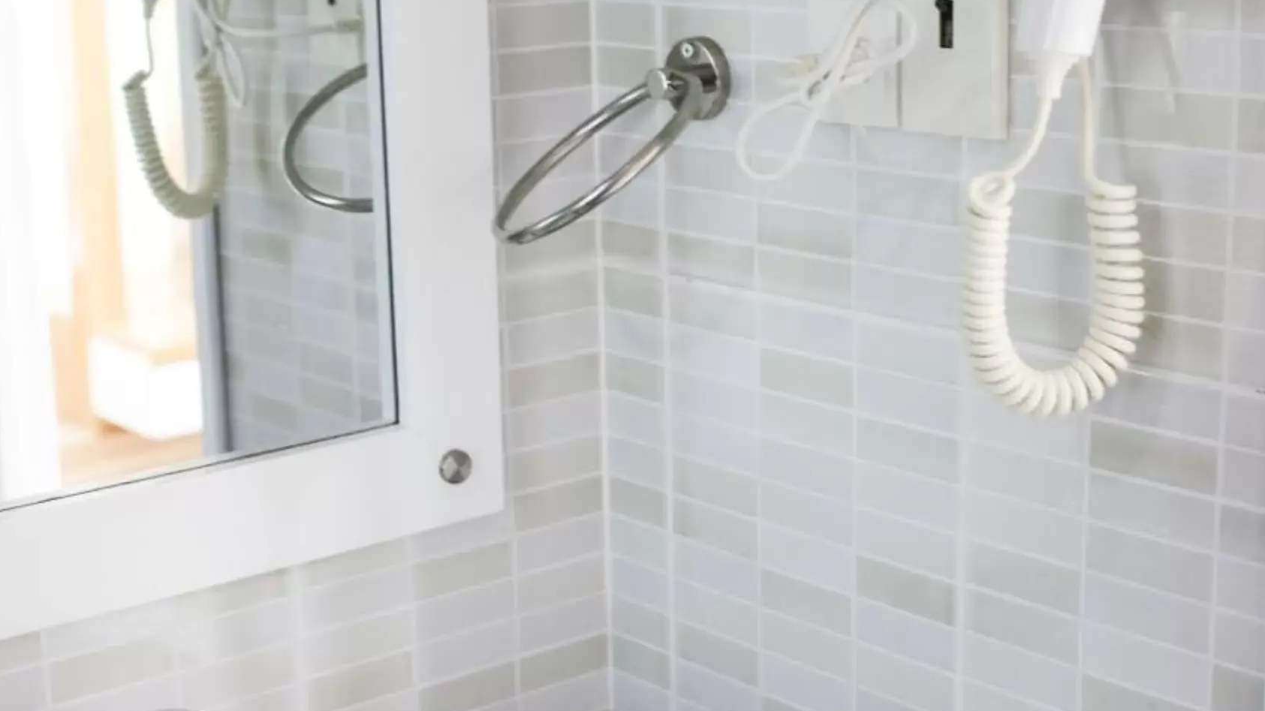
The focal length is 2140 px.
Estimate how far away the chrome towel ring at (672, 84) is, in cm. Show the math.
Endpoints: (501, 240), (725, 56)
Physical size ≈ 18.9 cm
Apparent size = √((725 − 501)² + (240 − 56)²) = 290 px
Depth = focal length × physical size ÷ apparent size = 2140 × 18.9 ÷ 290 = 139.5 cm
